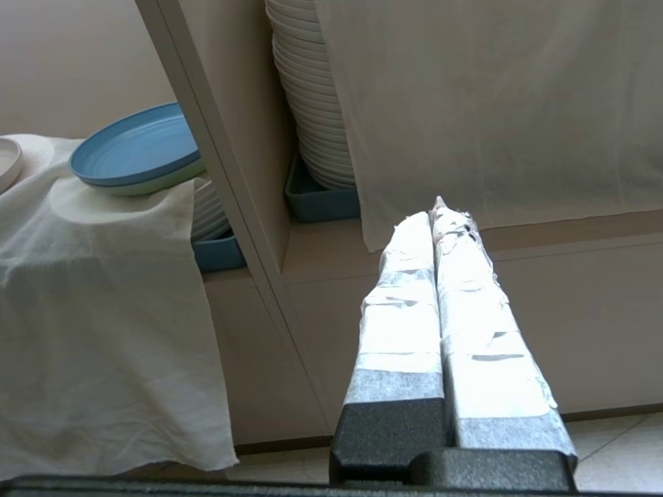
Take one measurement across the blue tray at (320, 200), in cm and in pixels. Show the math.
Physical span ≈ 8.5 cm
Edges: (287, 178), (347, 218)
Span in the image = sqrt((347 - 287)^2 + (218 - 178)^2) = 72 px
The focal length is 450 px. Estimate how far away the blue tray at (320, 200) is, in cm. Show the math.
Distance from the camera = focal length * physical span / span in the image = 450 * 8.5 / 72 = 53.1 cm
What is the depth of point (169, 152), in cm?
53.8
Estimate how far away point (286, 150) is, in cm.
53.7
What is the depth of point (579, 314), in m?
0.530
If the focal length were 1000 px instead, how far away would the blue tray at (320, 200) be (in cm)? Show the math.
Distance from the camera = focal length * physical span / span in the image = 1000 * 8.5 / 72 = 118.1 cm
